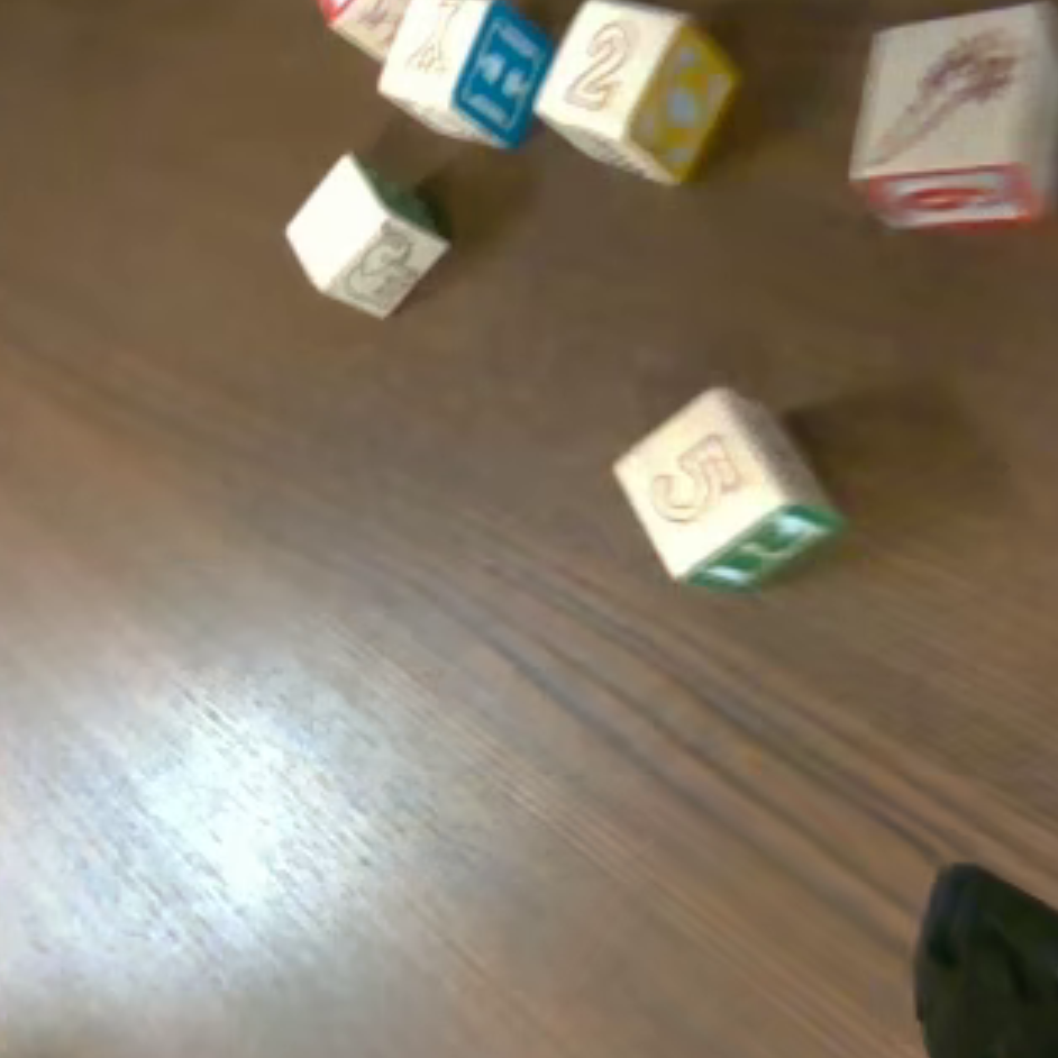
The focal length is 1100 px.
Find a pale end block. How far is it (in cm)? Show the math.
Pixel: (719, 483)
Edges: (672, 418), (771, 570)
Span in pixels = √((771 − 672)² + (570 − 418)²) = 181 px
Physical span ≈ 4.0 cm
Distance = focal length × physical span / span in pixels = 1100 × 4.0 / 181 = 24.3 cm
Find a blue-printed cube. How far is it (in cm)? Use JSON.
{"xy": [463, 75], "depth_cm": 29.4}
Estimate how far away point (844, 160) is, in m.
0.251
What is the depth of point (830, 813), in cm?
23.0
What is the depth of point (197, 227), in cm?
41.3
